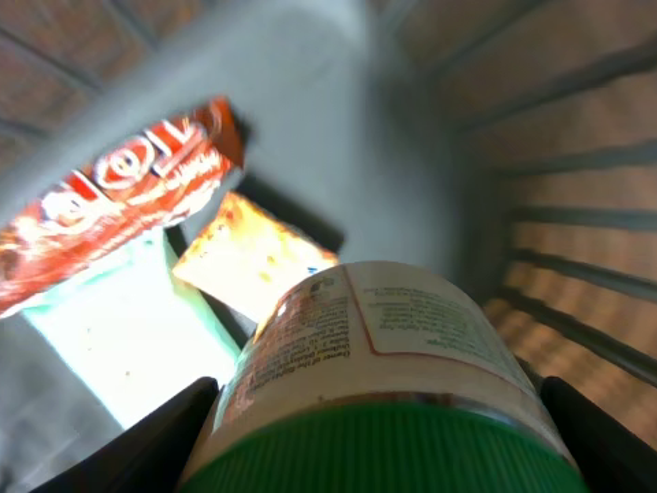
Tell me the distance from the viewpoint to the spot at pixel (92,70). In cm, please.
21.5 centimeters
hey which is further back, the spot at pixel (516,81) or the spot at pixel (28,221)
the spot at pixel (28,221)
Compared with the spot at pixel (59,303), is the spot at pixel (316,408) closer to the camera? Write 1 for yes and 0 for no.
1
Is it the case that the spot at pixel (138,373) is closer to the camera than the spot at pixel (466,373)? Write 1 for yes and 0 for no.
0
What is the distance between the spot at pixel (59,303) and the spot at pixel (28,221), measured point to point? In cm, please.
4.6 centimeters
Could you tell me how far apart the spot at pixel (516,81) and the spot at pixel (466,373) really are? In cm, please.
16.2 centimeters
